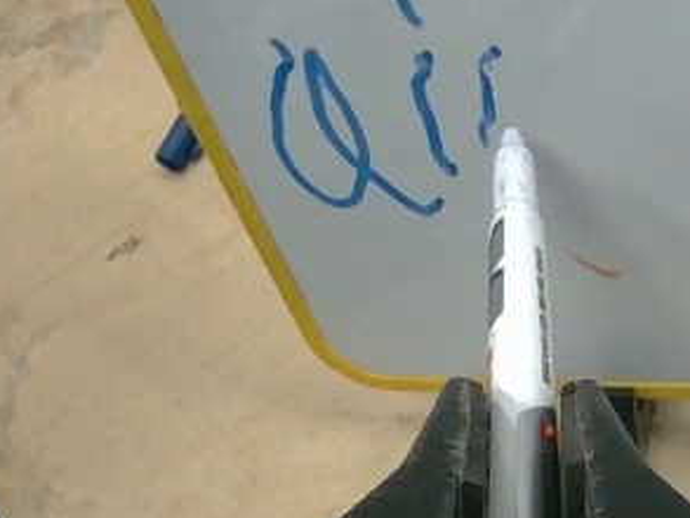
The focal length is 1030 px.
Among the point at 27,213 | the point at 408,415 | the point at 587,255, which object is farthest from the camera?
the point at 27,213

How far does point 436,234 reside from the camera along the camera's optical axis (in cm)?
24.0

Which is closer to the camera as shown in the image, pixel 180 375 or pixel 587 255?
pixel 587 255

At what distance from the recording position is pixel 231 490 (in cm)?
32.0

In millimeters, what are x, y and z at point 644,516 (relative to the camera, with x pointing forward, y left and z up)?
(91, -28, -24)

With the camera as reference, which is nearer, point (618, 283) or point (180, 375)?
point (618, 283)

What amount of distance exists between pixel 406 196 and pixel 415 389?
7.1cm

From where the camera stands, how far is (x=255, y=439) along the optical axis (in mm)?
326

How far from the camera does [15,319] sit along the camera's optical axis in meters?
0.40

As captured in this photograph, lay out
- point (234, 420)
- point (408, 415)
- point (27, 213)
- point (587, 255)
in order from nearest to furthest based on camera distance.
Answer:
point (587, 255)
point (408, 415)
point (234, 420)
point (27, 213)

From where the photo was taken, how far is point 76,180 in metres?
0.43

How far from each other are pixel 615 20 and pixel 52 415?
0.25 metres

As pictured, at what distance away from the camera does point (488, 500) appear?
0.12 metres

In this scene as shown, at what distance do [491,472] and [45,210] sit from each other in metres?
0.34

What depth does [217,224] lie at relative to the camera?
1.255 ft

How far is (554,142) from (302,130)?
5.8 cm

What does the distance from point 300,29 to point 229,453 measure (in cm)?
15.7

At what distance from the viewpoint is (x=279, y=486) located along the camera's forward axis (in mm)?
313

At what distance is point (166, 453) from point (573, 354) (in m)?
0.15

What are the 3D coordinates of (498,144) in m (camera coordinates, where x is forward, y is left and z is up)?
(0.215, -0.033, 0.024)

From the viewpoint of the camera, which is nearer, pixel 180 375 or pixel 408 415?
pixel 408 415

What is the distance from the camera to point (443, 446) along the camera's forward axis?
11.5 cm

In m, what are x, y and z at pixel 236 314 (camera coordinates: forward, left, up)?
(0.356, 0.035, -0.019)
